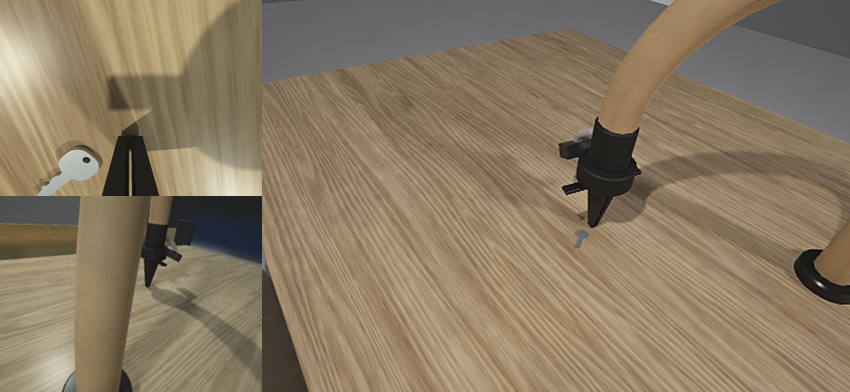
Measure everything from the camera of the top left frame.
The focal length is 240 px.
Is the key at pixel (72, 169) located more distant from the camera compared to the point at (59, 58)?
yes

From where this photo was taken, how far away is the point at (34, 90)?
around 10.3 cm

the point at (81, 126) further than 30 cm from cam
no

Which is at less depth: the point at (197, 57) or the point at (5, 191)?
the point at (197, 57)

How far does the point at (96, 48) lie from the point of view of this shot?
around 9.5 cm

Give me the direct distance from the point at (197, 57) to the key at pixel (72, 169).
around 8.0 cm

please estimate depth for the point at (6, 71)
around 10.0 cm

